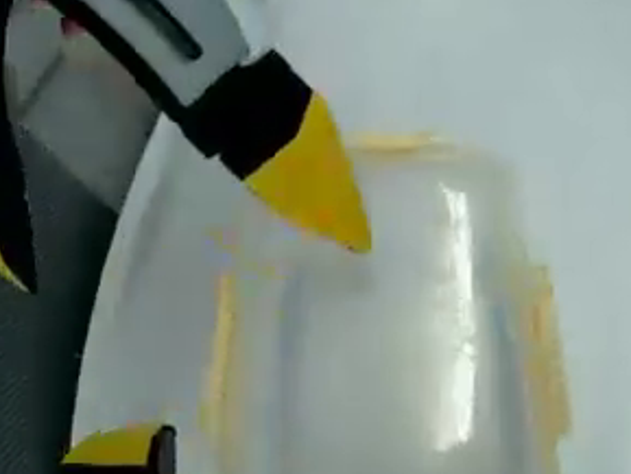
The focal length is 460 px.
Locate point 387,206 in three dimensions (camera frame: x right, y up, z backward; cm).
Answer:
(4.0, 1.7, -25.4)

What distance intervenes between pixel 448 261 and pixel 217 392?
0.138 meters

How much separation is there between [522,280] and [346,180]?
136 mm

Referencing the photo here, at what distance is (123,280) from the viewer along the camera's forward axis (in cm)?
28.0

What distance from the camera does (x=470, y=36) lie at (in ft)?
1.024

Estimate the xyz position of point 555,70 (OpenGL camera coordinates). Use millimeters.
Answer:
(162, 118, -276)

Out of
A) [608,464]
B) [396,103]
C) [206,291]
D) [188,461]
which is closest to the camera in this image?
[608,464]

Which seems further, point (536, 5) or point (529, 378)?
point (536, 5)

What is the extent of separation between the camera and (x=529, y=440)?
0.176 metres

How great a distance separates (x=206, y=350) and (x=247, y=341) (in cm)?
2.5

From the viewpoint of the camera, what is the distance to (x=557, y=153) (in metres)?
0.243

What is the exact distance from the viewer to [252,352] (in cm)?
23.4

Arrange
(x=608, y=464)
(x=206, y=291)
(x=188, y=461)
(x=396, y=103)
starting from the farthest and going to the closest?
(x=396, y=103) → (x=206, y=291) → (x=188, y=461) → (x=608, y=464)

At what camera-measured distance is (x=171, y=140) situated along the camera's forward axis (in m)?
0.333

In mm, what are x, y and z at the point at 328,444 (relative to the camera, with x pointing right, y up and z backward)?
(2, -96, -201)

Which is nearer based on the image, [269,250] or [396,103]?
[269,250]

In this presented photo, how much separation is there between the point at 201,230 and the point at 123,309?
0.071 m

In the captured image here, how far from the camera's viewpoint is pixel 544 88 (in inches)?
10.65

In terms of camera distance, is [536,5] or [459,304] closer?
[459,304]

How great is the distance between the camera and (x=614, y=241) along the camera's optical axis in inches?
8.17

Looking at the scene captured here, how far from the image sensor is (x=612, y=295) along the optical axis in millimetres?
194

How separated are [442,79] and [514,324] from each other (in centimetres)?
17.6

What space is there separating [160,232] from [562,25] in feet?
1.092
